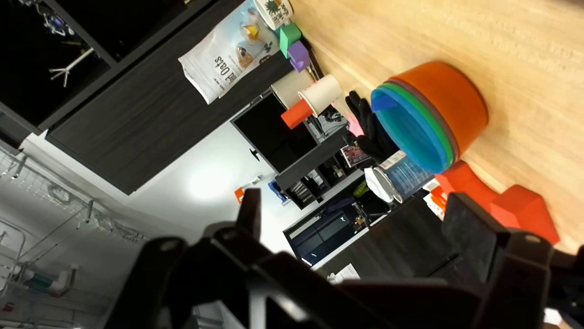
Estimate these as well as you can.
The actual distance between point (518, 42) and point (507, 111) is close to 8.4 centimeters.
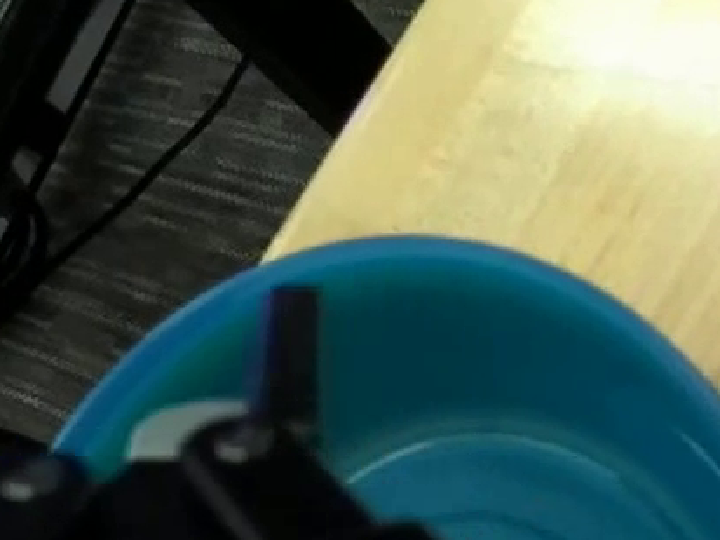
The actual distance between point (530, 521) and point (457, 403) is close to 2.1 centimeters.
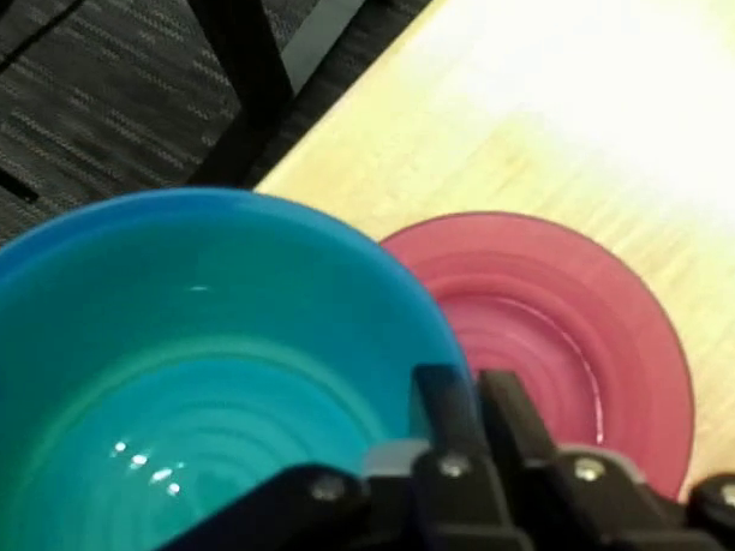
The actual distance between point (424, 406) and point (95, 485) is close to 9.0 centimeters.
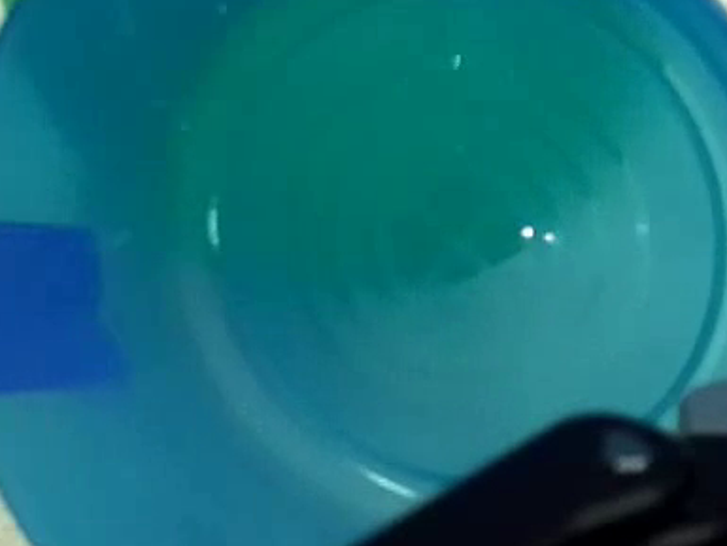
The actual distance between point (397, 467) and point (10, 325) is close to 5.6 centimeters.
